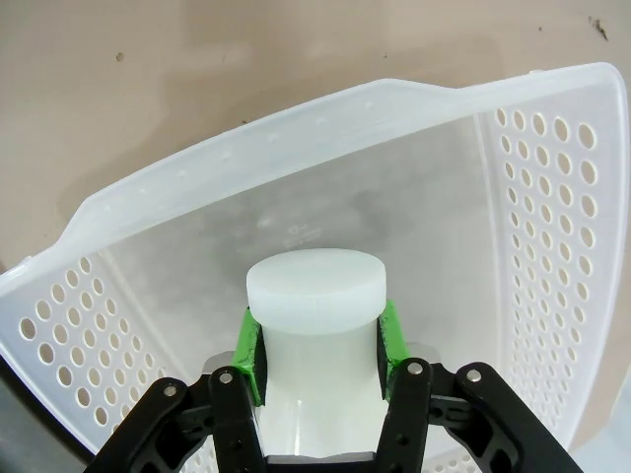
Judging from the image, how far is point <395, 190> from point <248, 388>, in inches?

about 3.9 inches

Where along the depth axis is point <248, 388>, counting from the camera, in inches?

about 4.1 inches

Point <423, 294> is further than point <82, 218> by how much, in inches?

about 4.1 inches

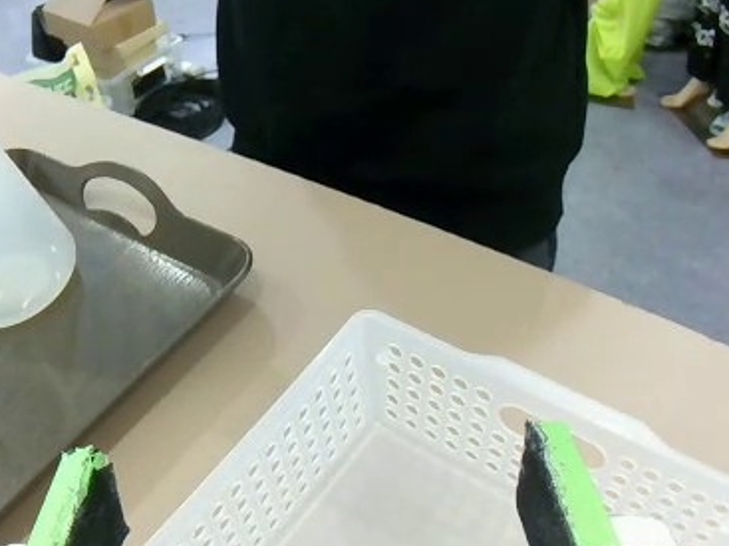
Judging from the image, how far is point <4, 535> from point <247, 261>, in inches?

about 8.4 inches

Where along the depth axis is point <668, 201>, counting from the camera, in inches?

about 71.8 inches

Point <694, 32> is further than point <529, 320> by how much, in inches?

about 60.8 inches

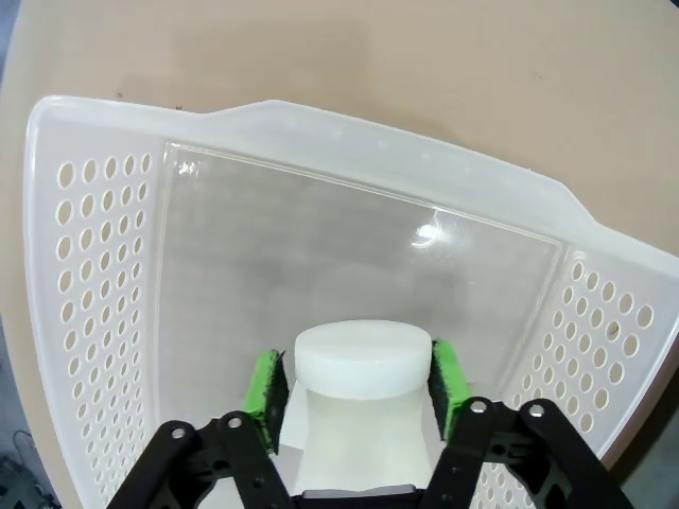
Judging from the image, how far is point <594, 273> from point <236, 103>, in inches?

about 6.5 inches

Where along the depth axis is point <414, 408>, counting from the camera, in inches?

about 5.1 inches

